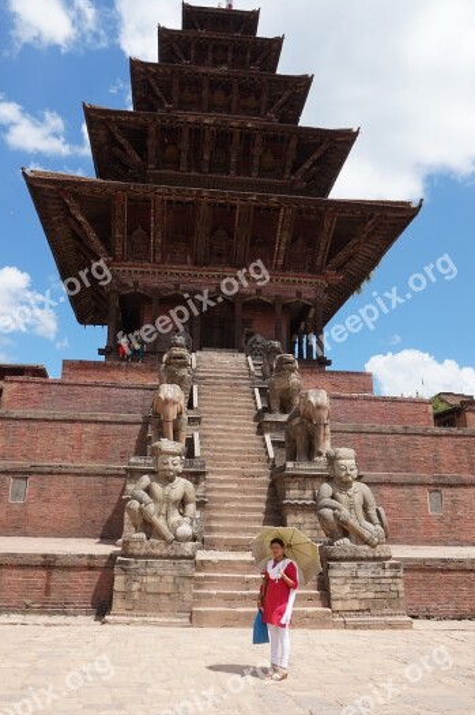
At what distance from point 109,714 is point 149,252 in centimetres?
1826

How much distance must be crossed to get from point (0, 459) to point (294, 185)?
15.9m

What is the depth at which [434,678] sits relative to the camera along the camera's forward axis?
5.26 metres

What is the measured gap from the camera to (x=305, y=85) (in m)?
25.1

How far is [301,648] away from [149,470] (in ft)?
14.8

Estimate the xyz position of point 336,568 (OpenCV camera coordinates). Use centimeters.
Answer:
(133, 283, 798)

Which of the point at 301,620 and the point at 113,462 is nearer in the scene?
the point at 301,620

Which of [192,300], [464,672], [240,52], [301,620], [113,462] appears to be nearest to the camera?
[464,672]

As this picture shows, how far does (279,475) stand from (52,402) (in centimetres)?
698

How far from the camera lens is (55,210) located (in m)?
20.6

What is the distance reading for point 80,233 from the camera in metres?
20.9

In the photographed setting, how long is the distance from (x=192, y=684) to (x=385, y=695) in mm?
1545

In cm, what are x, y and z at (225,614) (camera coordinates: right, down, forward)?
(-16, 324, 748)

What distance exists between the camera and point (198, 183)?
74.5 ft

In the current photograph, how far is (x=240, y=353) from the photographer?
791 inches

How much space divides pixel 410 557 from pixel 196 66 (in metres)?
22.2

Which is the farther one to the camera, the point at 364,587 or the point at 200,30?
the point at 200,30

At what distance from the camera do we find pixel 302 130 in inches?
879

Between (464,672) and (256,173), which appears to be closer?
(464,672)

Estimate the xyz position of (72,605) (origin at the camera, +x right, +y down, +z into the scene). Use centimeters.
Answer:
(-225, 338, 806)

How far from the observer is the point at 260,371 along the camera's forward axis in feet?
56.4

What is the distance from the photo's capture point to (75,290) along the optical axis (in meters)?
25.4

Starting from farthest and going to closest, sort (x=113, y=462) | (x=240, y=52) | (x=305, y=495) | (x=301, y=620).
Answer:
(x=240, y=52)
(x=113, y=462)
(x=305, y=495)
(x=301, y=620)
